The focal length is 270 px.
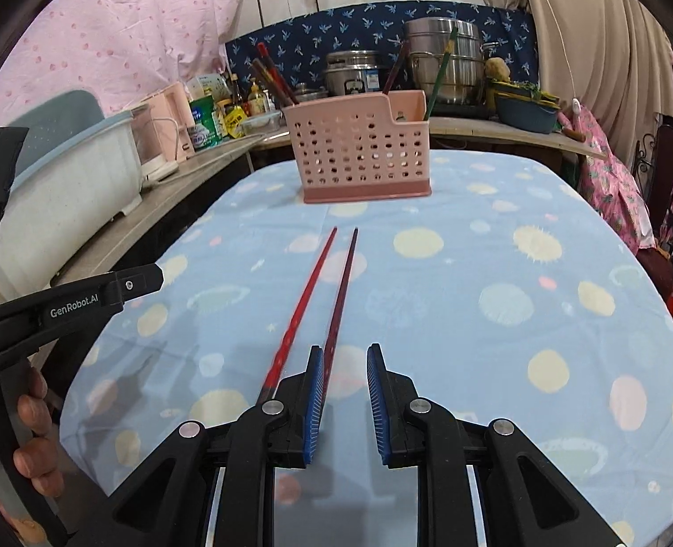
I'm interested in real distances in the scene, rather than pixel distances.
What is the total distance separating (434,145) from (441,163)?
0.26 metres

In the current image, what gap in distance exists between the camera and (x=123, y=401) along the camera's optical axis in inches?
6.83

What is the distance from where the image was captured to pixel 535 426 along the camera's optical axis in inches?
4.51

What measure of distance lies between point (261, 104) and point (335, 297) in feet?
3.58

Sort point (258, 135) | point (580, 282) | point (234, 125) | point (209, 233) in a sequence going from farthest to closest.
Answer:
point (234, 125), point (258, 135), point (209, 233), point (580, 282)

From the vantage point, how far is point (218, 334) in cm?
22.3

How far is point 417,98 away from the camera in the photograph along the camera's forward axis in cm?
31.7

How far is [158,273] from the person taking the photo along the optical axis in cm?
15.9

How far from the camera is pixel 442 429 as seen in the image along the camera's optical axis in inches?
2.47

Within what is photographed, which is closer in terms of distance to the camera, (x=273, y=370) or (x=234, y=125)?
(x=273, y=370)

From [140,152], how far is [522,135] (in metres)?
1.07

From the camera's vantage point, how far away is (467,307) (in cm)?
19.9

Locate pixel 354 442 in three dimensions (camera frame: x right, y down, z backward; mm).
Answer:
(10, 98, -137)

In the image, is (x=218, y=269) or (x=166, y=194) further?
(x=166, y=194)

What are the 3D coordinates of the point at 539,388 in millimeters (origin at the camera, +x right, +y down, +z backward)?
(133, 74, -132)

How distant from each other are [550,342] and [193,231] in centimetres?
48.2

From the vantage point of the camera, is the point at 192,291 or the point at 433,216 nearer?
the point at 192,291

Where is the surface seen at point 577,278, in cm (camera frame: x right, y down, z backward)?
(23.5, 0.1, -19.2)

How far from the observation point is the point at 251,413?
0.235 feet

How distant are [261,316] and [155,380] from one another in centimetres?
11.7

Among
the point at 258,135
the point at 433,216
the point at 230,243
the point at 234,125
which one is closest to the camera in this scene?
the point at 433,216

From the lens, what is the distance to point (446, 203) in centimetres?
33.0

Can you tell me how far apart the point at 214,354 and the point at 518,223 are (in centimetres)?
34.9
